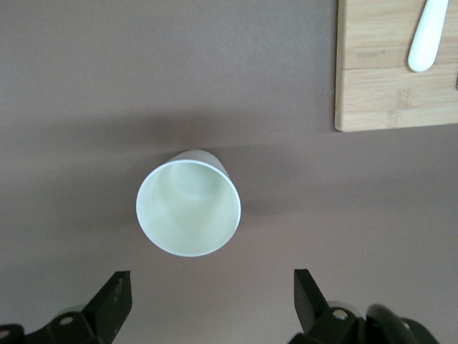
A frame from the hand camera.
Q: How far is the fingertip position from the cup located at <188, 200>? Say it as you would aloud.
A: twelve centimetres
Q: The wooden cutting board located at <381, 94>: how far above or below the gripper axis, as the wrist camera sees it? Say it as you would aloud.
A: up by twelve centimetres
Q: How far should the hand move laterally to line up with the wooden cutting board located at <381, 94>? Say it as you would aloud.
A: right by fifteen centimetres
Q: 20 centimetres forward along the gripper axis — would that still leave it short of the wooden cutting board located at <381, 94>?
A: no
